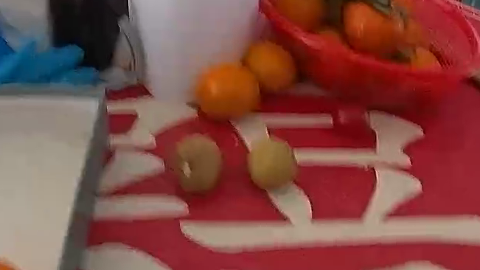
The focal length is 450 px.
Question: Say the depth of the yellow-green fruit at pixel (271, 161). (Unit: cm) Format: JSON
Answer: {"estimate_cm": 21.8}

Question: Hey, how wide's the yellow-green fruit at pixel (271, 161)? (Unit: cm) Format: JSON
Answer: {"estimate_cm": 2.4}

